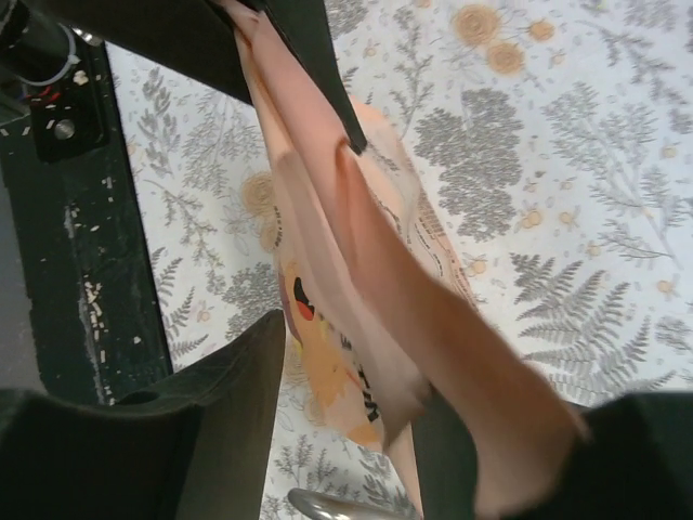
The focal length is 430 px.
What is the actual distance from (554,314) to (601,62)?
8.47 inches

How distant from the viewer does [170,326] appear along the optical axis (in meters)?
0.37

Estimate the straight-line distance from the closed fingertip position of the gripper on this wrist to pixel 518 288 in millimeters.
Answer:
232

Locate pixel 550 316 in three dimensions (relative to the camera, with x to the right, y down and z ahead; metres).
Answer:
(0.159, 0.041, 0.330)

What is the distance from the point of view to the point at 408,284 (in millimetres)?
69

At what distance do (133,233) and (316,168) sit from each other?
14.28 inches

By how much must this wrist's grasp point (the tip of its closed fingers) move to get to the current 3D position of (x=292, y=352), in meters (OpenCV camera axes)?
(-0.043, 0.053, 0.202)

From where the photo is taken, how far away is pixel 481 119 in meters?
0.36

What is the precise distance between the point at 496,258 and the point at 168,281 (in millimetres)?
280

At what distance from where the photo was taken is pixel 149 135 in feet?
1.29

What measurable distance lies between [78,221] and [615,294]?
0.47 meters

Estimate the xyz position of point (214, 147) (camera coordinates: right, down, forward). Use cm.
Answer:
(-12.0, -10.6, 38.5)

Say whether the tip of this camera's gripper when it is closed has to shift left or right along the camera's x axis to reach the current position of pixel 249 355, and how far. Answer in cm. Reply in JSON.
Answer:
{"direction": "left", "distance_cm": 2.1}

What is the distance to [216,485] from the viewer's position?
73 millimetres

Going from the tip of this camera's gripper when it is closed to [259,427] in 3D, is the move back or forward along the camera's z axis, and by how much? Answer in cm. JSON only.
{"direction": "back", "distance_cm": 4.3}

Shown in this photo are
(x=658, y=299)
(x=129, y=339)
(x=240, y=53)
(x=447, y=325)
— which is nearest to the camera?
(x=447, y=325)

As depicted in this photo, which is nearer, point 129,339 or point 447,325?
point 447,325

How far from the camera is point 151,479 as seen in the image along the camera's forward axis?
56 mm

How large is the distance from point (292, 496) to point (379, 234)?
11.33 inches

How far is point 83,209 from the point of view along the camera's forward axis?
0.40m

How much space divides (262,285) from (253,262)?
2.1cm

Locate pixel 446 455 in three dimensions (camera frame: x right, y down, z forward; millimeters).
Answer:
(19, 37, 83)

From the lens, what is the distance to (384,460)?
33.1cm

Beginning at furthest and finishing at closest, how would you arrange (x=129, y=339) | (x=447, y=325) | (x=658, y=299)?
(x=129, y=339) > (x=658, y=299) > (x=447, y=325)

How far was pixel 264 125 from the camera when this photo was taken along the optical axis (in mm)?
88

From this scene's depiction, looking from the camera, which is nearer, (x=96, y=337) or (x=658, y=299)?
(x=658, y=299)

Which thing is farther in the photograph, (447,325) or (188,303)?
(188,303)
